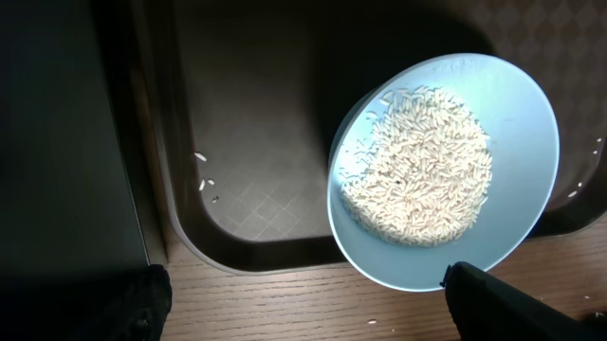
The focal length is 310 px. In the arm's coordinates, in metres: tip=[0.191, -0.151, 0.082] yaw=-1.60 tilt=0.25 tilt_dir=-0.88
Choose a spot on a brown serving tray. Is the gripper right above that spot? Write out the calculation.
Brown serving tray: at (258, 69)
Spot straight below the gripper: (275, 183)
Error right in the picture ≈ -0.008 m
Error up in the picture ≈ 0.064 m
Picture right, in the arm's axes = (cos(yaw), sin(yaw)) = (cos(-1.60), sin(-1.60)) = (-0.029, -1.000)
Picture up, in the arm's axes = (-sin(yaw), cos(yaw)) = (1.000, -0.029)
Move = error right × picture right + error up × picture up = -0.008 × (-0.029, -1.000) + 0.064 × (1.000, -0.029) = (0.064, 0.006) m
Goal = tip + move = (0.191, -0.151) + (0.064, 0.006) = (0.255, -0.145) m
Length of the move = √(0.064² + 0.006²) = 0.064 m
Lined up (within 0.02 m)? 0.064 ≥ 0.02, so no
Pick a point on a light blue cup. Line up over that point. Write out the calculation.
Light blue cup: at (498, 90)
Spot straight below the gripper: (275, 183)
Error right in the picture ≈ 0.109 m
Error up in the picture ≈ 0.055 m
Picture right, in the arm's axes = (cos(yaw), sin(yaw)) = (cos(-1.60), sin(-1.60)) = (-0.029, -1.000)
Picture up, in the arm's axes = (-sin(yaw), cos(yaw)) = (1.000, -0.029)
Move = error right × picture right + error up × picture up = 0.109 × (-0.029, -1.000) + 0.055 × (1.000, -0.029) = (0.052, -0.111) m
Goal = tip + move = (0.191, -0.151) + (0.052, -0.111) = (0.243, -0.262) m
Length of the move = √(0.052² + (-0.111)²) = 0.123 m
Lined up already (within 0.02 m)? 0.123 ≥ 0.02, so no
